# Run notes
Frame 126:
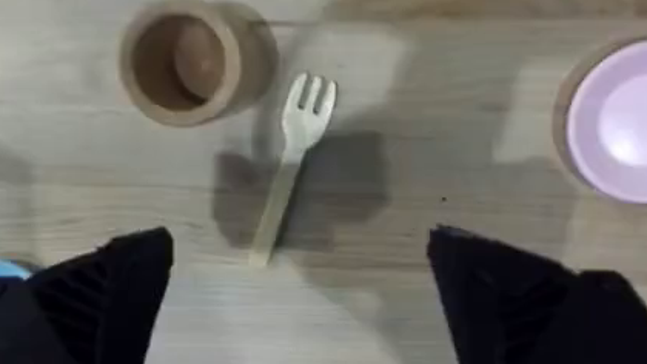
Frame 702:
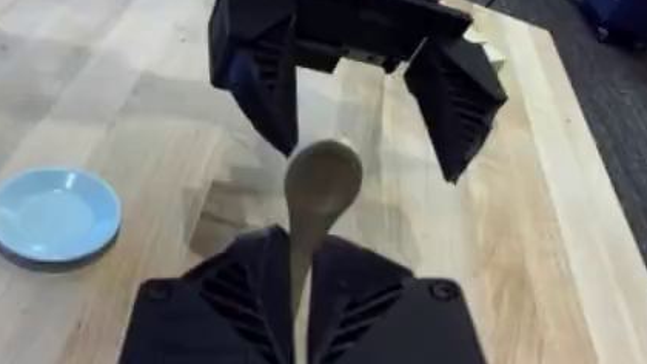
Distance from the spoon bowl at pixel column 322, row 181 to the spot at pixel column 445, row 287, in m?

~0.054 m

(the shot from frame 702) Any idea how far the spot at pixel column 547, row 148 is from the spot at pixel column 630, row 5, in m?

~3.447 m

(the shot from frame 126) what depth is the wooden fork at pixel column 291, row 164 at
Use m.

~0.314 m

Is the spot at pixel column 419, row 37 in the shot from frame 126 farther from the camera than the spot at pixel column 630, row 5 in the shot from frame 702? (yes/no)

no

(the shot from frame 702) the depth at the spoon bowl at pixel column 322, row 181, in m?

~0.179 m

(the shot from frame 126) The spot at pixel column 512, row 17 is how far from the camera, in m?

~0.293 m

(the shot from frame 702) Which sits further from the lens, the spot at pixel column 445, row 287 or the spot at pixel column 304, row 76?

the spot at pixel column 304, row 76

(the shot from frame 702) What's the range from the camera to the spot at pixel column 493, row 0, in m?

~3.467 m

